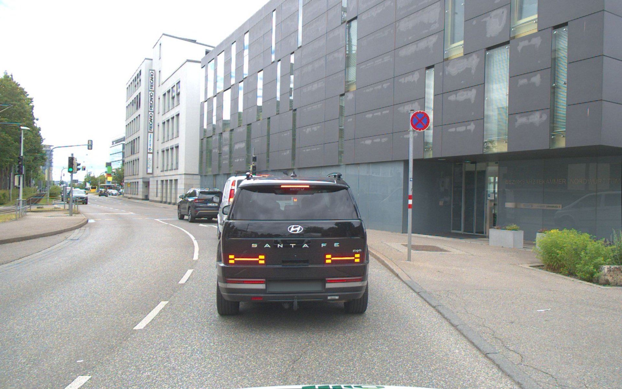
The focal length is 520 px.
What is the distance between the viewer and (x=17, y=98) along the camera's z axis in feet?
184

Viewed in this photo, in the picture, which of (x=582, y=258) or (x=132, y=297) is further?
(x=582, y=258)

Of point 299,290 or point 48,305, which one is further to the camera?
point 48,305

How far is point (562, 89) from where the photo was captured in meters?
14.3

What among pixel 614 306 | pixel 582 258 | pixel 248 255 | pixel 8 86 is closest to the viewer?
pixel 248 255

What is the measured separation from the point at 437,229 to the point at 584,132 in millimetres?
8667

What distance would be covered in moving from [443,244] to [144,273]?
8823 mm

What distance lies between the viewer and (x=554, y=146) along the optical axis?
14.4 metres

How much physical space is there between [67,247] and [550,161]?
51.9 feet

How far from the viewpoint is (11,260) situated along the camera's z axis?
12.2 meters

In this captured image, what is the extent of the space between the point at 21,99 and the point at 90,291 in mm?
60656

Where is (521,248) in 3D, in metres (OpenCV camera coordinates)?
(5.94, 1.59, 15.16)

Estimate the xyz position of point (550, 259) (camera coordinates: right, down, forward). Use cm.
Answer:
(485, 135, 1084)

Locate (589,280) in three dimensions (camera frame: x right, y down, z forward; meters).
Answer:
(4.98, 1.55, 9.53)

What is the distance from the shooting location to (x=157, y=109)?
231 feet

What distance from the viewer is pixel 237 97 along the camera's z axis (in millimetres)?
39279

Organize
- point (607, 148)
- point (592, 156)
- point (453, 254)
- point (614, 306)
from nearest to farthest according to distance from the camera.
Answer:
point (614, 306) < point (453, 254) < point (607, 148) < point (592, 156)

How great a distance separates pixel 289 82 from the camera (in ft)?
101

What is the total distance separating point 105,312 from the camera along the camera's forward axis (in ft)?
22.5

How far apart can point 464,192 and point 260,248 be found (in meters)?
16.8

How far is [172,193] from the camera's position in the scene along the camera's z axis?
62.0 m

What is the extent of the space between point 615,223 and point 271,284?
1431 cm

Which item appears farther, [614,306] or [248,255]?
[614,306]
